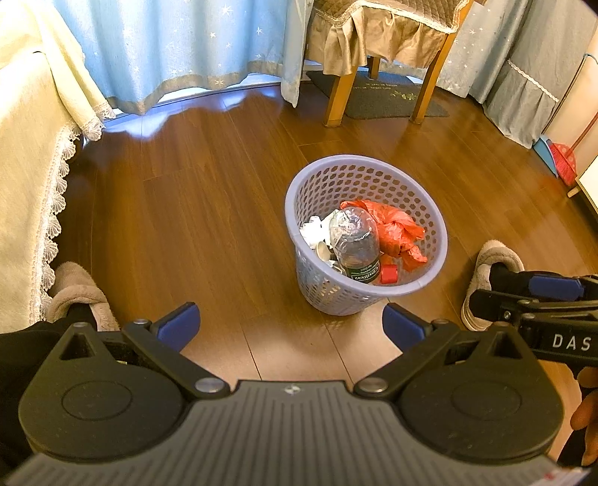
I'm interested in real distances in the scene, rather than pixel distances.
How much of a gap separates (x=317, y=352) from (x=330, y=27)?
73.0cm

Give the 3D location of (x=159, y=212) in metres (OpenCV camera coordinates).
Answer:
(-0.303, -0.056, 0.574)

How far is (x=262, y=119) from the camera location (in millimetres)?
791

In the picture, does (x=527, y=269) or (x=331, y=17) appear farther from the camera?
(x=527, y=269)

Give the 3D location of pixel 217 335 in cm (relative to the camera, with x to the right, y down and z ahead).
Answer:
(-13.4, 17.2, 45.5)

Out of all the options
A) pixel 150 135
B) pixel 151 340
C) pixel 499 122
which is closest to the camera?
pixel 151 340

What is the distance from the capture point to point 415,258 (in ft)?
1.254

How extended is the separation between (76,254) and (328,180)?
56.7 cm

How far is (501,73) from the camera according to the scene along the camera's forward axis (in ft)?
3.168

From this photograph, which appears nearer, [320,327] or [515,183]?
[320,327]

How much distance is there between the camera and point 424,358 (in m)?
0.068

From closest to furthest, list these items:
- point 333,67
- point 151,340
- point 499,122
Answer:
1. point 151,340
2. point 333,67
3. point 499,122

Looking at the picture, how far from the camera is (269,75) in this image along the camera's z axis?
0.953 metres

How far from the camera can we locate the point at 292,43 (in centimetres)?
62.5

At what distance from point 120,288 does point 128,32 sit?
634 mm

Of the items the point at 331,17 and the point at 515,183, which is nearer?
the point at 331,17

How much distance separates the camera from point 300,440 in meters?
0.043

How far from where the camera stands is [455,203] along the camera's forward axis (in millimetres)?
719

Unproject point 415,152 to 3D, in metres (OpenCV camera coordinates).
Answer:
(0.396, -0.276, 0.816)

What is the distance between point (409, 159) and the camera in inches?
31.13

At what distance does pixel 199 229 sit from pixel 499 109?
1.523 m

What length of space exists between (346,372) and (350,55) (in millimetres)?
664

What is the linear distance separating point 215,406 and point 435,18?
3.294ft
